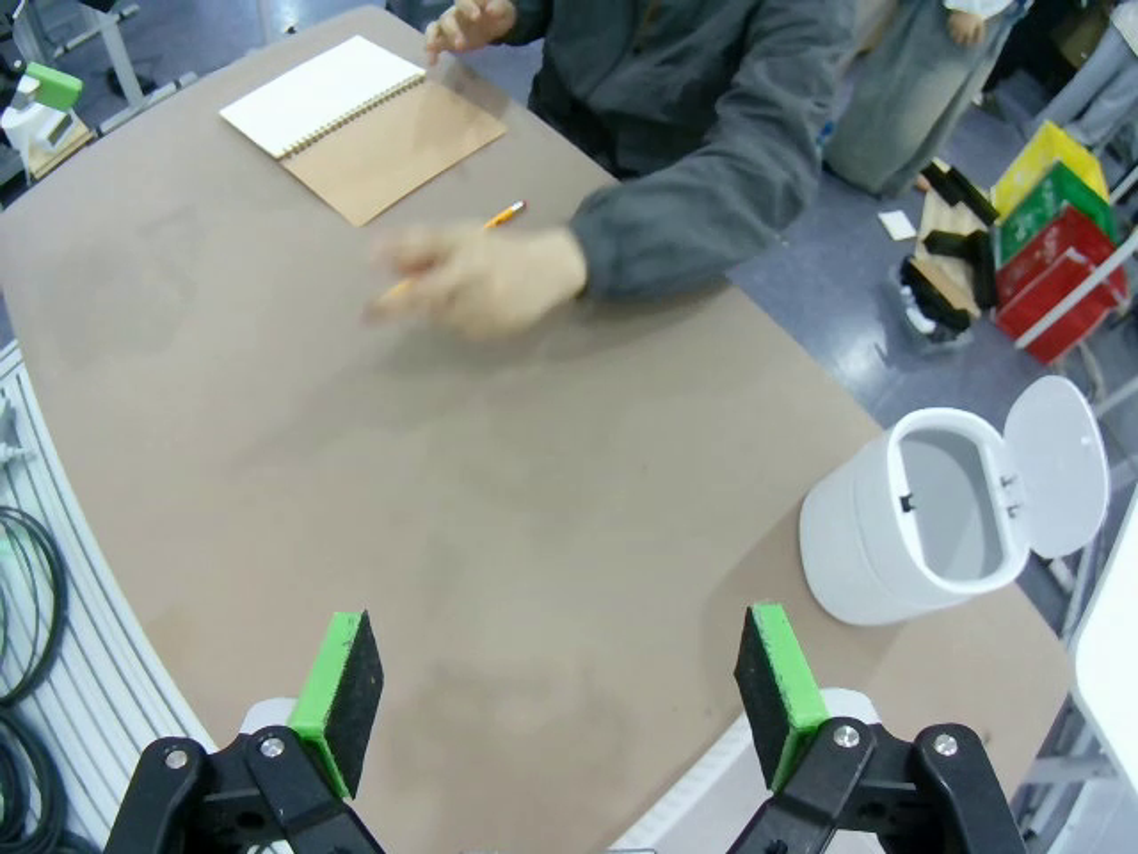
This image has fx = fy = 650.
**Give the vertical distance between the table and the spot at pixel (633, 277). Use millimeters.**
65 millimetres

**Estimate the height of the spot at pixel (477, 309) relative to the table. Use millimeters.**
89 millimetres

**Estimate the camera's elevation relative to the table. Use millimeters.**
463 millimetres

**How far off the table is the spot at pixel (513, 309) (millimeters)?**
81 millimetres

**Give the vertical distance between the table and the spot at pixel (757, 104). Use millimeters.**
134 millimetres

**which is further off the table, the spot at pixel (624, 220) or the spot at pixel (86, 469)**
the spot at pixel (624, 220)

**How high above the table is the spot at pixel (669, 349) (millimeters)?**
0 millimetres

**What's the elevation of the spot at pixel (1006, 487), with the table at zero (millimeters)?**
130 millimetres

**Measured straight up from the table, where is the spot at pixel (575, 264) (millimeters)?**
76 millimetres

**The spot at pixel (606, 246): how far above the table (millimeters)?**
83 millimetres

